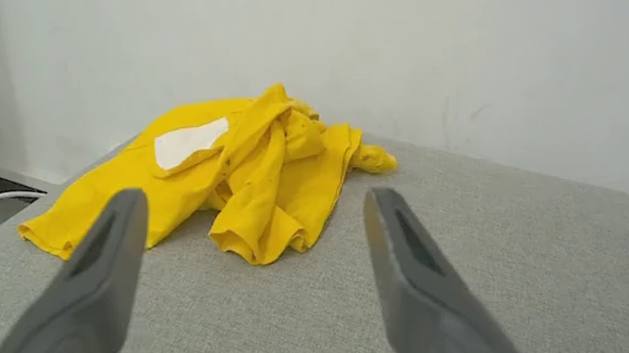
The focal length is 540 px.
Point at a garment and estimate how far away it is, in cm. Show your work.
Pixel: (241, 158)
Edges: (20, 230), (382, 149)
Apparent size = √((382 - 20)² + (230 - 149)²) = 371 px
Real size ≈ 28.2 cm
Distance from the camera = focal length × real size / apparent size = 540 × 28.2 / 371 = 41.0 cm
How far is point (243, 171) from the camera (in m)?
0.376
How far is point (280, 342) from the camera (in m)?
0.286
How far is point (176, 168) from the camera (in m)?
0.389
